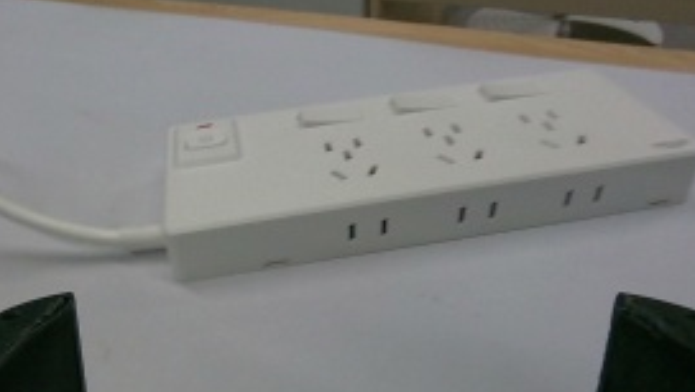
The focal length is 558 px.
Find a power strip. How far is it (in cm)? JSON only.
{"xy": [425, 165], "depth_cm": 22.0}
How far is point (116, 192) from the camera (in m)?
0.27
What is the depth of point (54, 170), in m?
0.29
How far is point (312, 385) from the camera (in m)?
0.17
